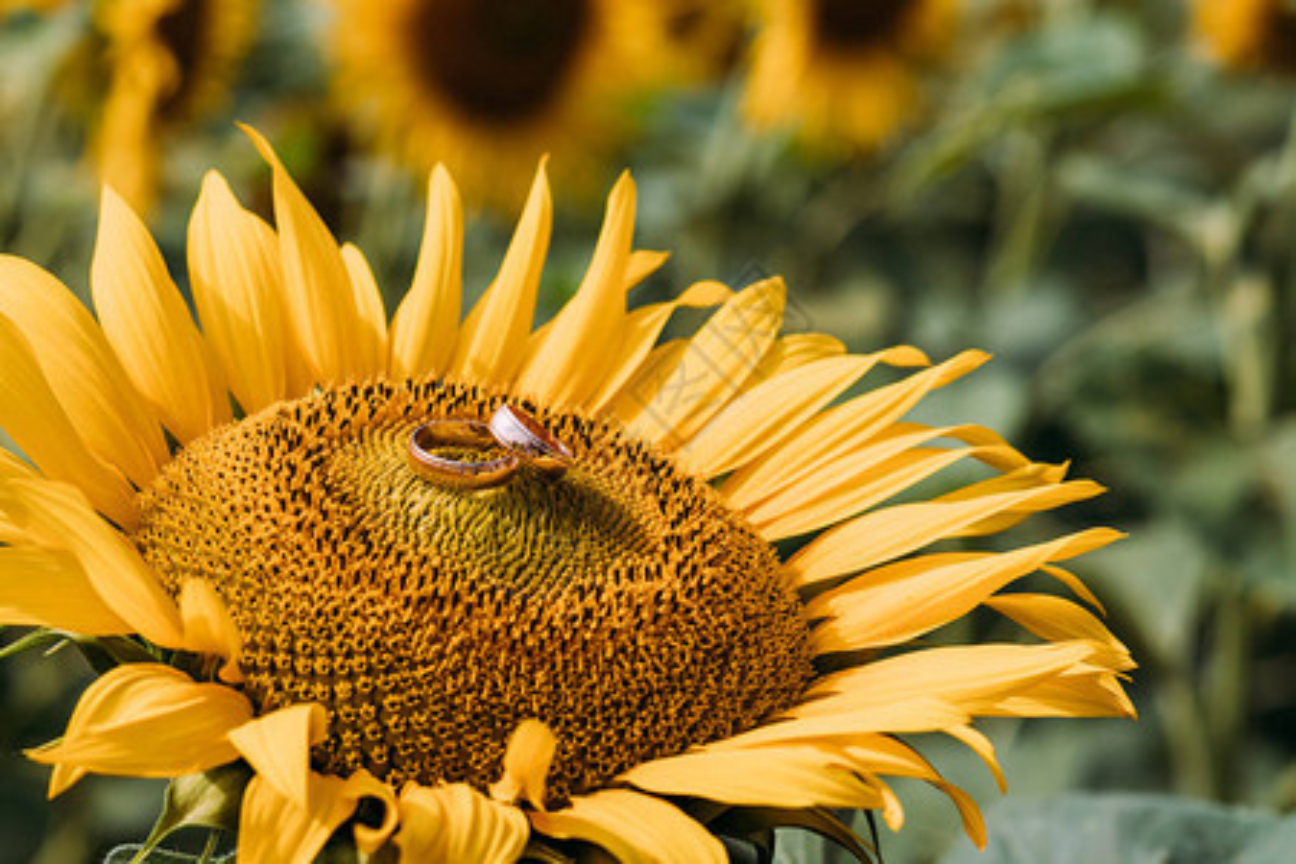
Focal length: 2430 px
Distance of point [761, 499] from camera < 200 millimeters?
no
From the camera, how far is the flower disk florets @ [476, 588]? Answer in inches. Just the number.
16.9
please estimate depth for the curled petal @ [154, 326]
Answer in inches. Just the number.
18.4
